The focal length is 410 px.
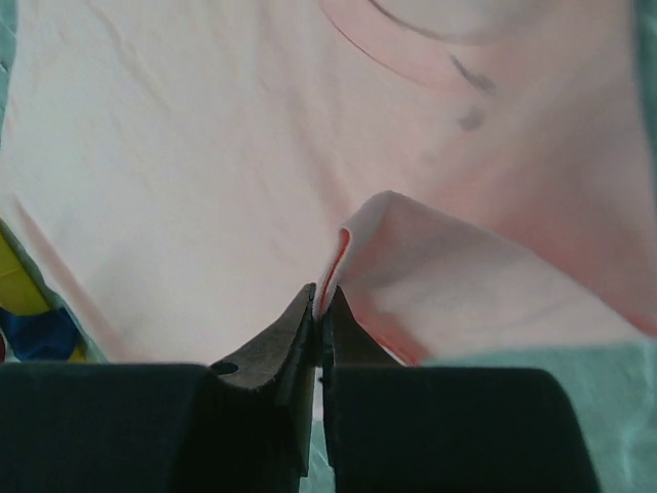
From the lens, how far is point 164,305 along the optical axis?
42.6 centimetres

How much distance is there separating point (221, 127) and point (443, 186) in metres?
0.163

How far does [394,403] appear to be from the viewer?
0.032 m

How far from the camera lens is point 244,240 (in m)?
0.319

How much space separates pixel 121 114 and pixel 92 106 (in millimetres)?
41

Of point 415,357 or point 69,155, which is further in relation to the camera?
point 69,155

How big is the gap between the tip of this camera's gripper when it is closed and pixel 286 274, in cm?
16.2

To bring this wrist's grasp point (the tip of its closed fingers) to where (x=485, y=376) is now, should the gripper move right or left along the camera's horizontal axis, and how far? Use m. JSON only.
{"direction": "right", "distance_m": 0.018}

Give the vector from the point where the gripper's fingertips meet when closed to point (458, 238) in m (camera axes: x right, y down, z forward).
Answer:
(0.069, -0.022, 0.062)

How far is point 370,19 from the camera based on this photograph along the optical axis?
0.667 ft

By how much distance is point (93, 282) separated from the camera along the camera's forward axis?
19.61 inches

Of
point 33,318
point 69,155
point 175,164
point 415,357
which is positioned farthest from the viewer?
point 33,318

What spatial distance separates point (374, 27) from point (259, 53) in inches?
3.10

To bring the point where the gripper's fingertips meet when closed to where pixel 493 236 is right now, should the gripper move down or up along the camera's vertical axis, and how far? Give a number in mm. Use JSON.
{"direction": "up", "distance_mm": 23}

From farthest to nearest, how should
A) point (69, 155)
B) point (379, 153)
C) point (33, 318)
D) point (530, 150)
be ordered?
point (33, 318) > point (69, 155) > point (379, 153) > point (530, 150)

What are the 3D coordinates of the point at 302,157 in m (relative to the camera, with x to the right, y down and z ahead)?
(-0.022, -0.056, 0.259)

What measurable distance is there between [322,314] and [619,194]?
14.9cm

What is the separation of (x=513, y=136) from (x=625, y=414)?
160 mm

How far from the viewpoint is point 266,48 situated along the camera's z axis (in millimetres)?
242

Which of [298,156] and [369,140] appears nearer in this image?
[369,140]

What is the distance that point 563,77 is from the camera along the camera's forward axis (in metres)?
0.171

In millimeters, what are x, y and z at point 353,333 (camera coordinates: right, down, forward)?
(4, 21, 97)

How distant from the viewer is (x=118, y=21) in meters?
0.298

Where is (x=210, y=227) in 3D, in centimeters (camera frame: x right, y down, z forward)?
(-10.4, -1.4, 33.4)

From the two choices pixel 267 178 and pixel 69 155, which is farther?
pixel 69 155

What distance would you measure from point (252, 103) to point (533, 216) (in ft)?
0.600

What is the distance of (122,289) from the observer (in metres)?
0.463
